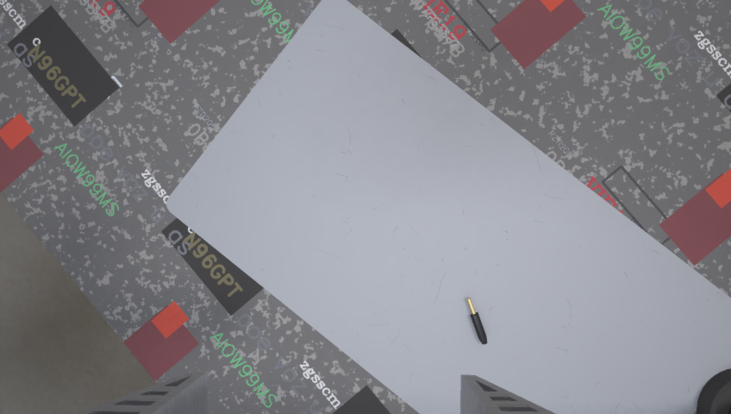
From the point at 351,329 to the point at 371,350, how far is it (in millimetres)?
32

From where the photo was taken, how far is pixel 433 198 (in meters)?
0.437

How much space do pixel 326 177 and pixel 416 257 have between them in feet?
0.432

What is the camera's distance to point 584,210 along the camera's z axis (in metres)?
0.432

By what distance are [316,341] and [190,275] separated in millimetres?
158

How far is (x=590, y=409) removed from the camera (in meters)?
0.431

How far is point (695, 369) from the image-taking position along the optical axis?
427mm

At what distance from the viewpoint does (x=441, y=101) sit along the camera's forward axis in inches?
17.21

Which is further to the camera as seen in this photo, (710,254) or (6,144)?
(6,144)

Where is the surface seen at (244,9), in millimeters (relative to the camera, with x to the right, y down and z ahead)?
(-134, -218, 445)

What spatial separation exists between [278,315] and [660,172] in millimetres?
439

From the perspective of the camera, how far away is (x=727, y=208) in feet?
1.399

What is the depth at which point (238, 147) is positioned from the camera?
44.5cm

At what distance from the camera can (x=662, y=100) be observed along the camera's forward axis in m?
0.429

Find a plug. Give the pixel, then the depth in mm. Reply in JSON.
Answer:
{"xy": [477, 323], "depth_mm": 427}

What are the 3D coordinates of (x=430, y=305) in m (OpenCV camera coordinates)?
(0.071, 0.107, 0.438)
